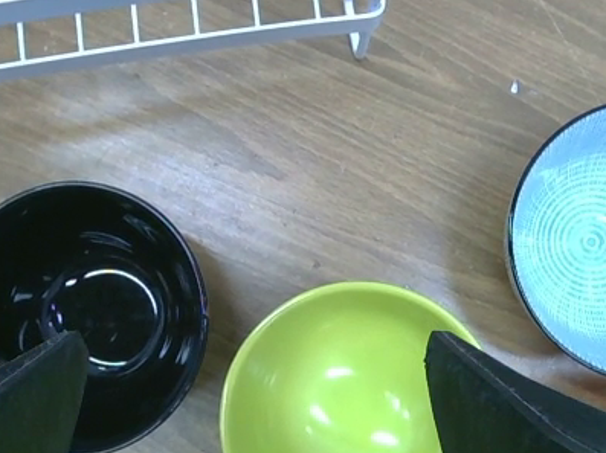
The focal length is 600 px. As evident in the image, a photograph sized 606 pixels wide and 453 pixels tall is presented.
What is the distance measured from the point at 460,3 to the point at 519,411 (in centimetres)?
26.5

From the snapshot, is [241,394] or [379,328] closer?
[241,394]

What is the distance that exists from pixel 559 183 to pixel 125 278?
207mm

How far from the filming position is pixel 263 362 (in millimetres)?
244

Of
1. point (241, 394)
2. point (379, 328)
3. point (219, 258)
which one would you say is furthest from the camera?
point (219, 258)

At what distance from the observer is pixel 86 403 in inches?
10.45

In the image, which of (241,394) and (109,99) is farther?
(109,99)

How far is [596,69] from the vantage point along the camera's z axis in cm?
30.7

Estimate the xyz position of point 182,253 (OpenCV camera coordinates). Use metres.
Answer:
(-0.049, 0.011, 0.243)

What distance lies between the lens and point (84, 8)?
20.9 cm

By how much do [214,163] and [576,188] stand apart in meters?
0.172

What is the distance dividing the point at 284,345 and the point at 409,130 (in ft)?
0.418

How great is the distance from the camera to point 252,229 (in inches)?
11.78

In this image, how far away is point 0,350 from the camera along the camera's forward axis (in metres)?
0.258

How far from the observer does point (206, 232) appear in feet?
0.982

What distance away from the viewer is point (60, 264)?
28.1cm

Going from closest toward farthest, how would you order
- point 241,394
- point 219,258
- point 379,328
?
point 241,394, point 379,328, point 219,258

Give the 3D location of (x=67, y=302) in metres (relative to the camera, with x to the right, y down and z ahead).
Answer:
(-0.114, 0.037, 0.285)

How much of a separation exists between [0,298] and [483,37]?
0.263 m

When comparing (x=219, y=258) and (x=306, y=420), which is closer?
(x=306, y=420)

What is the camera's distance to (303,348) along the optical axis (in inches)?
10.16

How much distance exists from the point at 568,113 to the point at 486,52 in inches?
1.99

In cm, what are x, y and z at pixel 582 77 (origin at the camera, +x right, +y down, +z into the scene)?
(13.8, -7.4, 30.7)
